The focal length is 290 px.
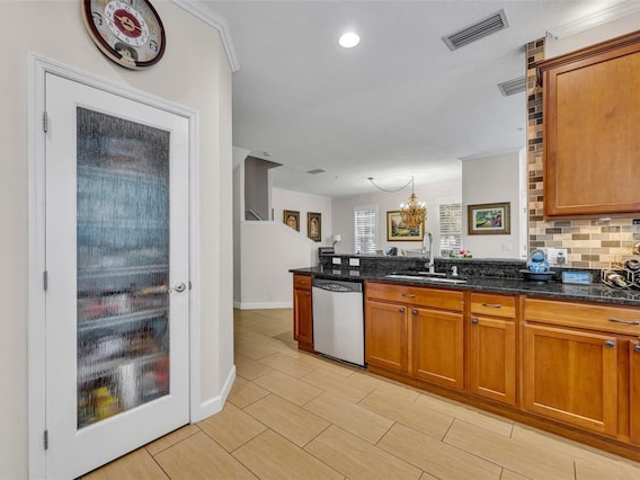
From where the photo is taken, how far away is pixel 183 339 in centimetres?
188

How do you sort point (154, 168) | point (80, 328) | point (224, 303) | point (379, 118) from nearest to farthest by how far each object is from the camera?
point (80, 328)
point (154, 168)
point (224, 303)
point (379, 118)

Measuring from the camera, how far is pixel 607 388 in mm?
1707

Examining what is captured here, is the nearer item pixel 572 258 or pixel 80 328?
pixel 80 328

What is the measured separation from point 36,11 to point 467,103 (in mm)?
3717

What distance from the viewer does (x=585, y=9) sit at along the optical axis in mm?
2067

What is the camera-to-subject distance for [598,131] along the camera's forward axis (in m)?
1.97

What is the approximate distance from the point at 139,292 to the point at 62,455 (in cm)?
84

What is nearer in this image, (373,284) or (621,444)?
(621,444)

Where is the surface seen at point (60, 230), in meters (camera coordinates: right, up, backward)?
(-1.28, 0.05, -1.40)

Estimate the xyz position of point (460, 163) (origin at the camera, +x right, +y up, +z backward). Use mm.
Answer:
(2848, 1557, -6133)

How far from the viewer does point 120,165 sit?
5.31 ft

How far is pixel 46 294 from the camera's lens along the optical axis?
4.46 ft

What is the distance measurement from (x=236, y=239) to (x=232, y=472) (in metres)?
4.03

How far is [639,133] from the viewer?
6.12 ft

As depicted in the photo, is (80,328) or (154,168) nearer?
(80,328)

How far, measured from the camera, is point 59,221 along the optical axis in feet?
4.58

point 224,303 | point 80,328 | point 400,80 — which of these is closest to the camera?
point 80,328

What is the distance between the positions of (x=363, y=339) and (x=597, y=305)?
1622 mm

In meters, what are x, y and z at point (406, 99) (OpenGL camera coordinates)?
(0.95, 1.56, -3.31)

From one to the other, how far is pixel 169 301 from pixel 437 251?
24.5ft

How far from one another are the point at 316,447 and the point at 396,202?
8062 millimetres

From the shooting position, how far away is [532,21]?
2.18m
